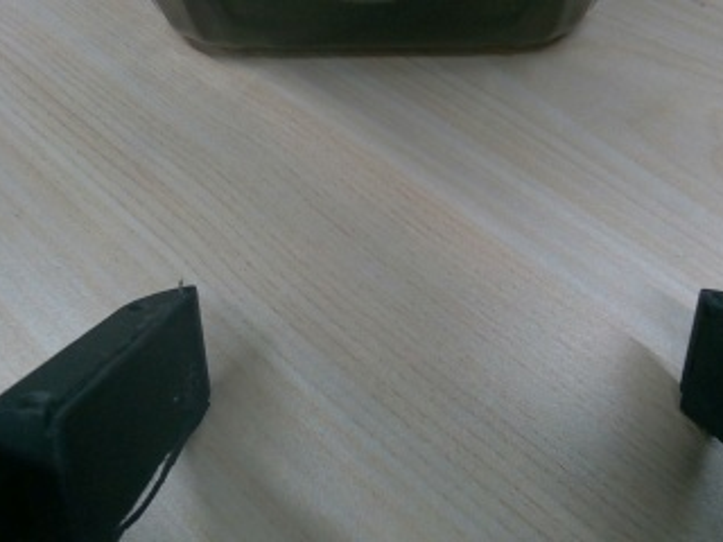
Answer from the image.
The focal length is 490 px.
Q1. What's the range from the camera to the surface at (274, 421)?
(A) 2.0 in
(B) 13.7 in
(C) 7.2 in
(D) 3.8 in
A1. D

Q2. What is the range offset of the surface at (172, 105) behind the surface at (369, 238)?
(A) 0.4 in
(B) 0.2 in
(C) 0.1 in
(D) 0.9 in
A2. D

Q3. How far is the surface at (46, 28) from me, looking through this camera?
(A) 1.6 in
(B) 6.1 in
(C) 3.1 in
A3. B

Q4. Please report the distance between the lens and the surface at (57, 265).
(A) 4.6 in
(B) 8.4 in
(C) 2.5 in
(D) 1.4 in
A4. A

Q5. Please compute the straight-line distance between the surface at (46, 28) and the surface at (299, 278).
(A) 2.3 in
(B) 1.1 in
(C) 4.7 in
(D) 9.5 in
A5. C

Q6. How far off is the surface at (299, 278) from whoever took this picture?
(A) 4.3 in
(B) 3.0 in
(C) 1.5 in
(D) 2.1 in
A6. A

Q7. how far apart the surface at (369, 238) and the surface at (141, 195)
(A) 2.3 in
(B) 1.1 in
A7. A

